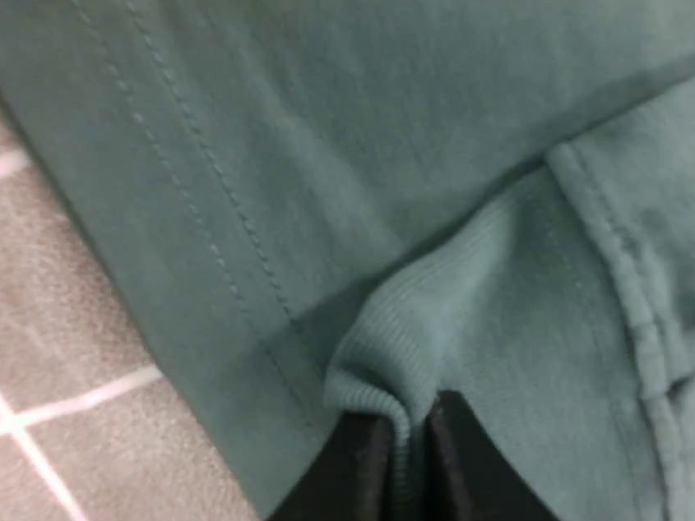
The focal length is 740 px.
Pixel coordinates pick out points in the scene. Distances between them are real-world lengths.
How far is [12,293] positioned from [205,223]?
0.033m

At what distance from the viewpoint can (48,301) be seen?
0.120 metres

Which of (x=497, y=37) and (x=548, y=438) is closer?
(x=497, y=37)

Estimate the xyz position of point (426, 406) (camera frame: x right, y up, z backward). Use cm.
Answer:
(1.2, -2.1, -10.8)

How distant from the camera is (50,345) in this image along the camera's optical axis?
124 mm

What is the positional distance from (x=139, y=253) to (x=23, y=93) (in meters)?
0.027

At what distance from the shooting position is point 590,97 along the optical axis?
0.373ft

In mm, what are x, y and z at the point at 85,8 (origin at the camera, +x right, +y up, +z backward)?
(-34, 33, -100)

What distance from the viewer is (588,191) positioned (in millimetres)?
118

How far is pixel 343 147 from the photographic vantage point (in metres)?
0.113

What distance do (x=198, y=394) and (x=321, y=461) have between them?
0.134 ft

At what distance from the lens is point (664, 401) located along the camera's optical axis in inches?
5.23

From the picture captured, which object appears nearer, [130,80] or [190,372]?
[130,80]

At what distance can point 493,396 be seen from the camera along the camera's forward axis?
13.1cm

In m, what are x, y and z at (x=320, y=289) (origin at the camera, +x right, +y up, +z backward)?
(-0.004, -0.005, -0.118)

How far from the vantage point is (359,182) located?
4.52 inches

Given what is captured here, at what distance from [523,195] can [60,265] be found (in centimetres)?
7.3

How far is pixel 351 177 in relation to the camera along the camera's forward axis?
11.4 cm

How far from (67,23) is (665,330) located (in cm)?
10.6

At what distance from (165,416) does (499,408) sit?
59 mm

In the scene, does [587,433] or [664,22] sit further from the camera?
[587,433]
